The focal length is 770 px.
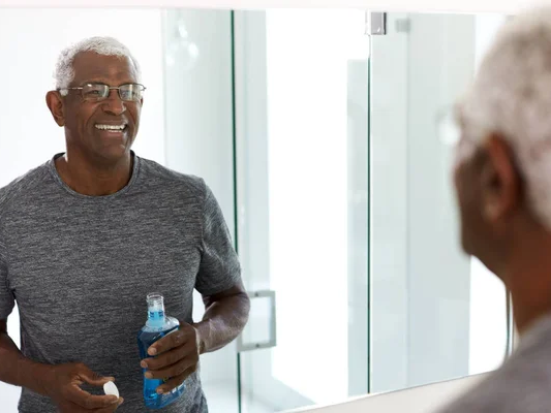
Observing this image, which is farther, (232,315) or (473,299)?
(473,299)

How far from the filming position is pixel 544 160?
58cm

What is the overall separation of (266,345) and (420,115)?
2.50ft

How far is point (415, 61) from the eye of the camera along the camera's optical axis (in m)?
2.08

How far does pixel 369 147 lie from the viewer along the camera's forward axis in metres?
2.02

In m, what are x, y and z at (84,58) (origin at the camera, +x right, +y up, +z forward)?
(-0.34, 0.26, 1.36)

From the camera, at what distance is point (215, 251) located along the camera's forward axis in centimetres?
143

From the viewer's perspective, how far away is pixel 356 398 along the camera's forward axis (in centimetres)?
204

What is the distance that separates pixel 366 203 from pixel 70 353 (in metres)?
0.96

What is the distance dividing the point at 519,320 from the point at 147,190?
2.89ft

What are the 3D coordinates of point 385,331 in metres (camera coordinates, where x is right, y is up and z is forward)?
(0.30, -0.34, 2.08)

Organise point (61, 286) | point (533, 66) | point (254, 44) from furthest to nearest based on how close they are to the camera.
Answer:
point (254, 44) → point (61, 286) → point (533, 66)

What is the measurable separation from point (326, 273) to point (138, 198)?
2.37 ft

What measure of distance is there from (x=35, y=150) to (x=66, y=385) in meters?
0.54

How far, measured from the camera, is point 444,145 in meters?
2.17

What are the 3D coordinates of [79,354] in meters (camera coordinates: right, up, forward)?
(-0.34, -0.25, 1.32)

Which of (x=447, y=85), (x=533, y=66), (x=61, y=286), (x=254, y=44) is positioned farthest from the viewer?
(x=447, y=85)

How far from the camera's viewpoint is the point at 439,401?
2.18m

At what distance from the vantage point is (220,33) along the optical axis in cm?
170

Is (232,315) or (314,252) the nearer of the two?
(232,315)

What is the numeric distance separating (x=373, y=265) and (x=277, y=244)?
33 cm

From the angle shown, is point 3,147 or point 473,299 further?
point 473,299

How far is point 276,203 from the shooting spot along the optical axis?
1.85m
